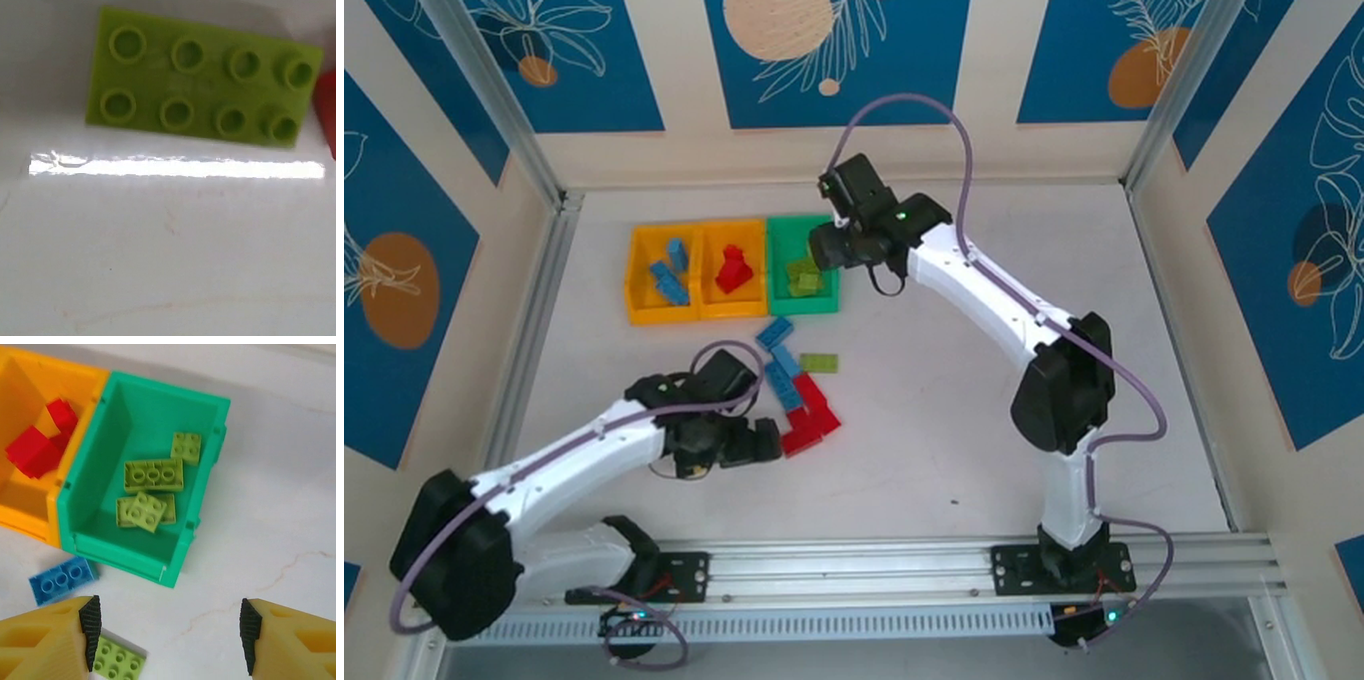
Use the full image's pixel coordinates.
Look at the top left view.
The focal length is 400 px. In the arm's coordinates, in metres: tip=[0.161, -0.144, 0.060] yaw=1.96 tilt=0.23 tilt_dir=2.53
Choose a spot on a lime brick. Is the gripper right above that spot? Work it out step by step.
Lime brick: at (201, 78)
Spot straight below the gripper: (143, 190)
Offset right in the image ≈ 0.015 m
Offset up in the image ≈ 0.042 m
Image right, in the arm's axes = (cos(yaw), sin(yaw)) = (cos(1.96), sin(1.96)) = (-0.379, 0.925)
Image up, in the arm's axes = (-sin(yaw), cos(yaw)) = (-0.925, -0.379)
Move = offset right * image right + offset up * image up = 0.015 * (-0.379, 0.925) + 0.042 * (-0.925, -0.379) = (-0.045, -0.002) m
Goal = tip + move = (0.161, -0.144) + (-0.045, -0.002) = (0.116, -0.146) m
Distance to move = sqrt((-0.045)^2 + (-0.002)^2) = 0.045 m
Lined up (within 0.02 m)? 0.045 >= 0.02, so no
